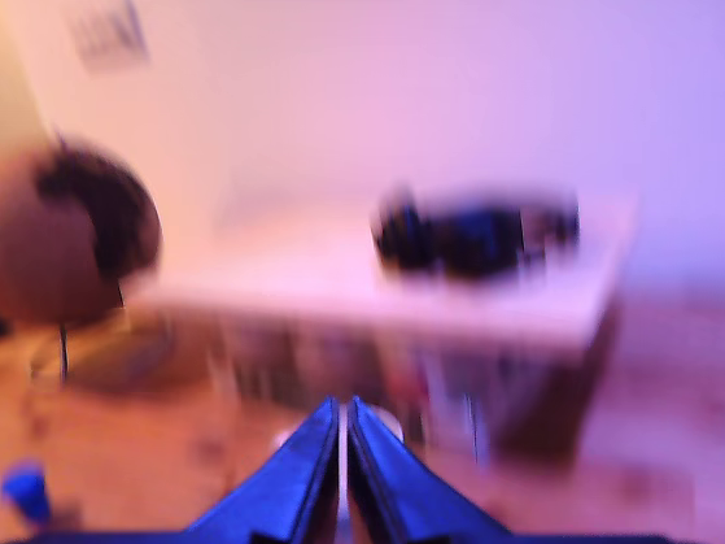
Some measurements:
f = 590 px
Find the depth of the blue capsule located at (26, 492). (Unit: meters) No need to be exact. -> Approximately 0.50 m.
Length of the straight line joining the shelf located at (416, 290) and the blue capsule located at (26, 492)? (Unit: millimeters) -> Looks like 367 mm.
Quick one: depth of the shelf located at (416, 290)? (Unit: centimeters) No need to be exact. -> The shelf located at (416, 290) sits about 49 cm away.
